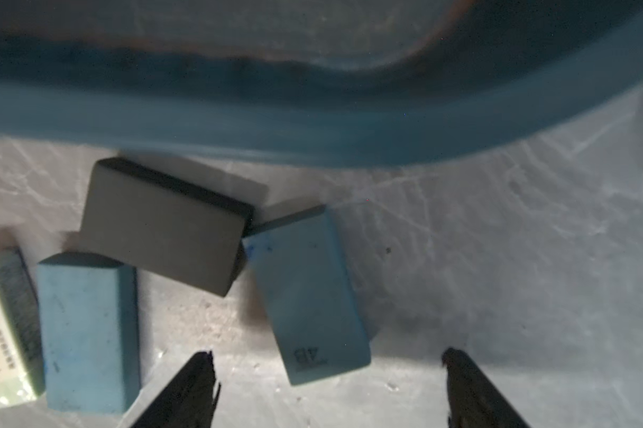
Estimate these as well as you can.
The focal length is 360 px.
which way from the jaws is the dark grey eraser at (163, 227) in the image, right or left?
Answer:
Left
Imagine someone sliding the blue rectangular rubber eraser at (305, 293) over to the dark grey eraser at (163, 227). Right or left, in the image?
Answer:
Left
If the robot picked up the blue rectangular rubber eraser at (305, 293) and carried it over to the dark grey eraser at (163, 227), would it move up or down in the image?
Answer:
Up
